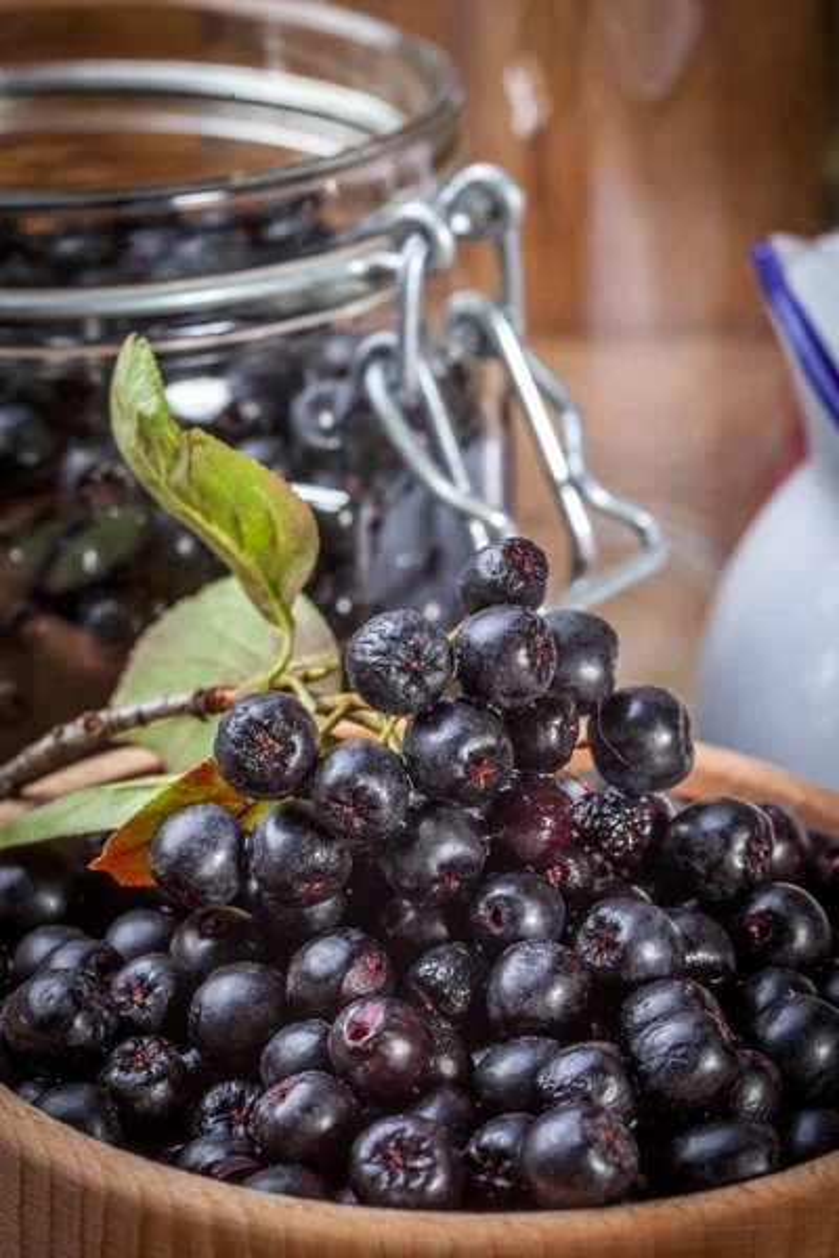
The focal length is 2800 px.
Q1. I need the actual distance from the green leaf at column 212, row 489 to the point at column 552, row 904, not the on-screen one. (in cm) No need to be exact.
A1. Approx. 6 centimetres

Q2. 40 centimetres — is the green leaf at column 212, row 489 closer than that to the camera?
A2. Yes

Q3. How far away does the leaf with red tint at column 154, row 814 sit from the point where this was shot? (in cm) No need to be exact.
A3. Approx. 26 centimetres

Q4. How far does the chokeberry at column 267, row 745 lie from the point of view of this shot? (in cm) No need to be exact.
A4. Approx. 25 centimetres

